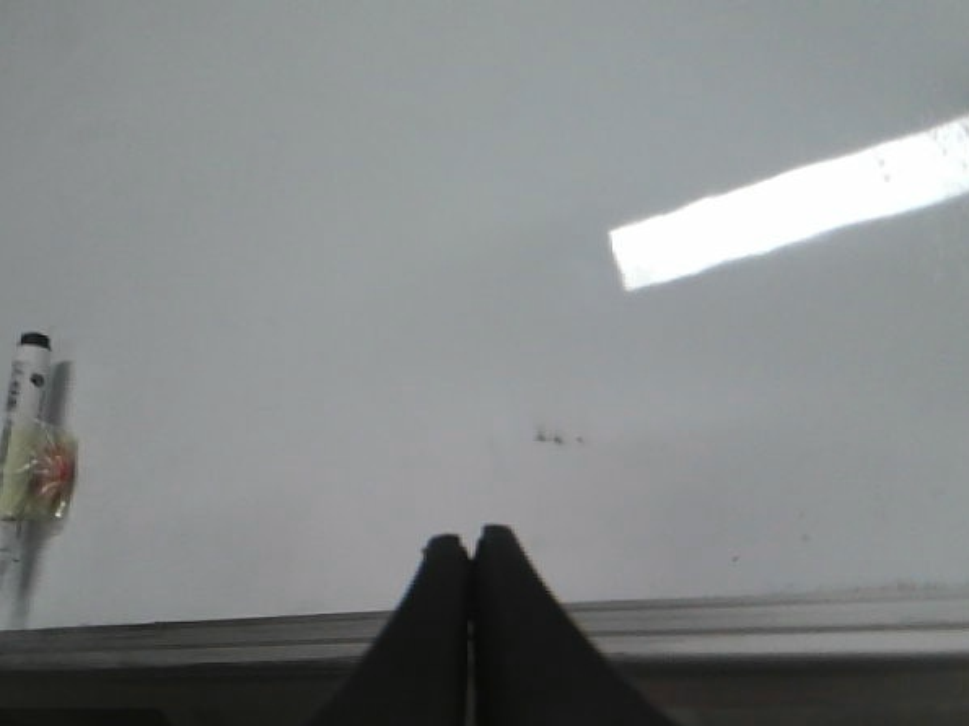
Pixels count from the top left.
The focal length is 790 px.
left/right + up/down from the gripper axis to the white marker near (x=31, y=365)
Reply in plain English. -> Aligning the claw with the white marker near (x=31, y=365) in the gripper's own frame takes 21.8 cm left and 6.6 cm down.
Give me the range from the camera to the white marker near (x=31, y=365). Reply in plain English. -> The camera is separated from the white marker near (x=31, y=365) by 40.2 cm.
